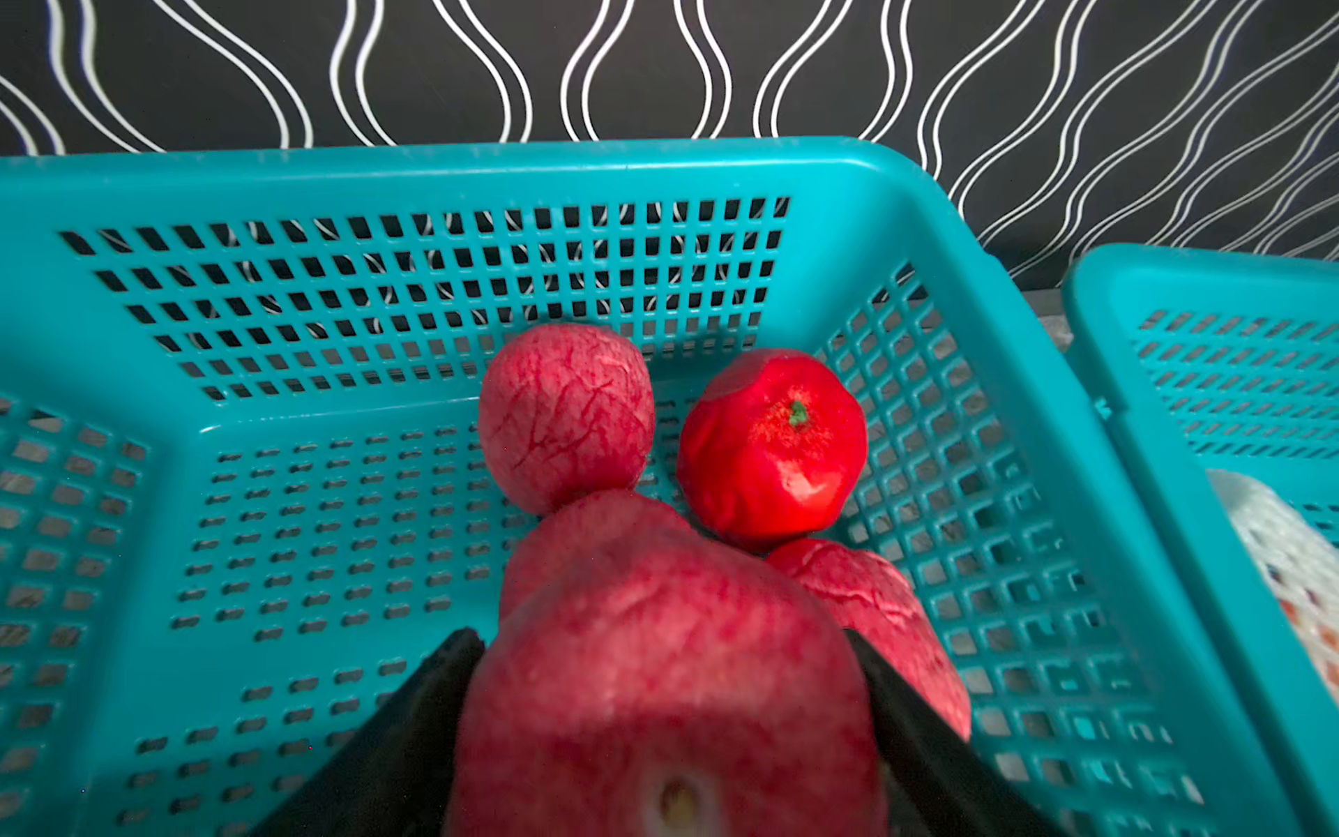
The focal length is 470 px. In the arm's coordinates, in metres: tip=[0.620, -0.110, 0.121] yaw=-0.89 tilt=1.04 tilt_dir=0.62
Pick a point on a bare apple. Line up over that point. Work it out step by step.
Bare apple: at (666, 696)
Going straight down, the gripper lands at: (660, 660)
Gap right in the image: about -0.003 m
Gap up in the image: about -0.007 m
Image right, in the arm's axes = (cos(yaw), sin(yaw)) = (cos(-0.89), sin(-0.89)) = (0.629, -0.777)
Image up, in the arm's axes = (-sin(yaw), cos(yaw)) = (0.777, 0.629)
Move = gap right * image right + gap up * image up = -0.003 * (0.629, -0.777) + (-0.007) * (0.777, 0.629) = (-0.007, -0.002) m
Target = tip + move = (0.620, -0.110) + (-0.007, -0.002) = (0.613, -0.112) m
Distance to move = sqrt((-0.007)^2 + (-0.002)^2) = 0.007 m
Lined up to begin with (within 0.02 m)? 0.007 < 0.02, so yes
